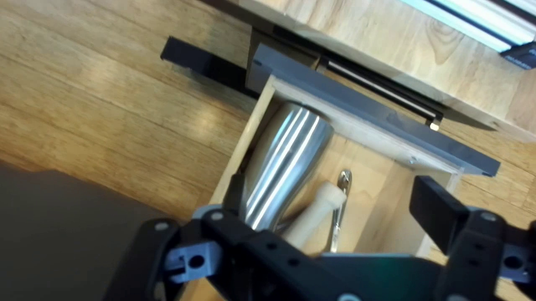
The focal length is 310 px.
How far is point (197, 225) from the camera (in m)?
0.115
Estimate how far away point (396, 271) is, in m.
0.089
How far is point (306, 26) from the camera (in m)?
0.310
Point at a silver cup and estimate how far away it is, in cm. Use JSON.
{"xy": [296, 135], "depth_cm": 37.2}
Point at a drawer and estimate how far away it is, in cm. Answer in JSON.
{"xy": [386, 146], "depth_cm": 40.1}
